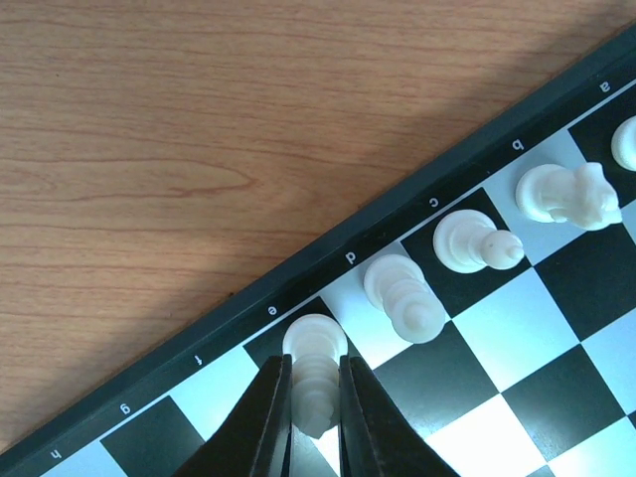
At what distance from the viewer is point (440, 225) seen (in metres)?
0.12

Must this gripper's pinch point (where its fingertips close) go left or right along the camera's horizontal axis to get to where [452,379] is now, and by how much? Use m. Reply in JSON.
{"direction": "right", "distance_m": 0.046}

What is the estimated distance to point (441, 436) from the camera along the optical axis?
133 millimetres

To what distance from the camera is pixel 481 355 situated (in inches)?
5.10

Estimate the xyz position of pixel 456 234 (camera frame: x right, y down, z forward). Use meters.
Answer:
(0.042, -0.002, 0.116)

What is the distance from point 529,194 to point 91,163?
0.15m

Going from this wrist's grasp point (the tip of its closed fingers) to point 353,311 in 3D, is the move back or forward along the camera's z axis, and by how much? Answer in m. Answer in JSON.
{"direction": "forward", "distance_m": 0.033}

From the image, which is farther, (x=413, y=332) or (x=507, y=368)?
(x=507, y=368)

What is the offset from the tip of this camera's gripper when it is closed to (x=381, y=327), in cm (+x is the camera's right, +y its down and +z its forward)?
(2.1, -0.6, 3.4)

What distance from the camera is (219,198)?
142 mm

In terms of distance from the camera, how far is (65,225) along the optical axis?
144 millimetres

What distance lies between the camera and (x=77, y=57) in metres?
0.14

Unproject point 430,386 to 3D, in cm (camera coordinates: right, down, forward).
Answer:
(3.9, 4.9, 13.1)

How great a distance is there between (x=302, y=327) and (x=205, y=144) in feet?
0.24

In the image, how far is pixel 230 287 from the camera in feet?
0.48

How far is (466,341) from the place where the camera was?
0.423 feet

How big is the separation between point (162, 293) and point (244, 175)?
0.179 ft

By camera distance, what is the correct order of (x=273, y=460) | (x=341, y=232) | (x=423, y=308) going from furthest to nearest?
(x=341, y=232)
(x=423, y=308)
(x=273, y=460)

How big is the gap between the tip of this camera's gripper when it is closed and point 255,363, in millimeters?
42

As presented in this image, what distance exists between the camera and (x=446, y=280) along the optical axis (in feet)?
0.42

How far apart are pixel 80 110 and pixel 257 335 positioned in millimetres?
103

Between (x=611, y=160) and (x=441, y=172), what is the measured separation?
5.4 cm

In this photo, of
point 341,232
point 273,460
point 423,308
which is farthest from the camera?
point 341,232

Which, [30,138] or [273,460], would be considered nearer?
[273,460]

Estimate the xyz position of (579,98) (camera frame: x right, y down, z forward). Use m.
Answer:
(0.083, -0.044, 0.120)

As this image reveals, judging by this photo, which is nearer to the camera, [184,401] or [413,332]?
[413,332]
